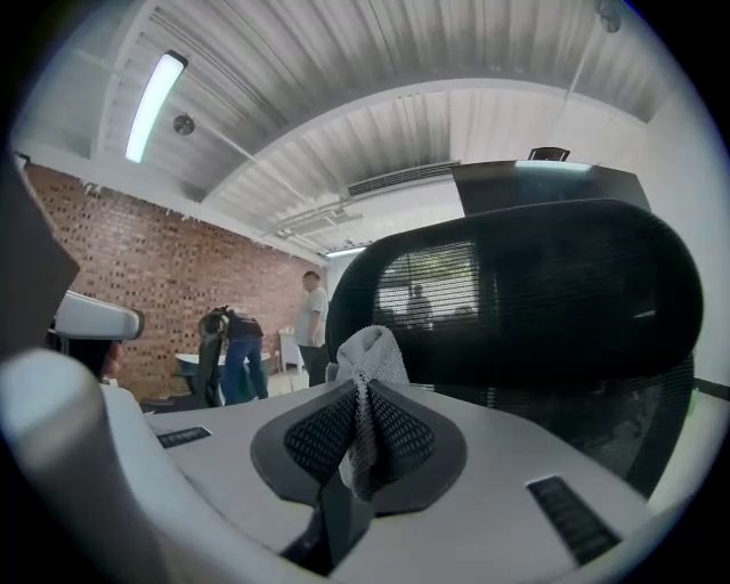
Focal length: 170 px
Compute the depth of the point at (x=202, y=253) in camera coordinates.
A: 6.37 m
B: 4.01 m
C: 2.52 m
C

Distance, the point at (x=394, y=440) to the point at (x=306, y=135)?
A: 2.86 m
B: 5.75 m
A

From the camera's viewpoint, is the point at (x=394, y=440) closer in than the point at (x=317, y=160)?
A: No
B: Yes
B

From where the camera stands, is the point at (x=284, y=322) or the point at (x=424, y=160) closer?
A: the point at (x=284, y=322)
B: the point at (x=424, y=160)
B

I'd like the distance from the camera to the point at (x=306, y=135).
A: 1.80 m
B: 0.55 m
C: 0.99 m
A

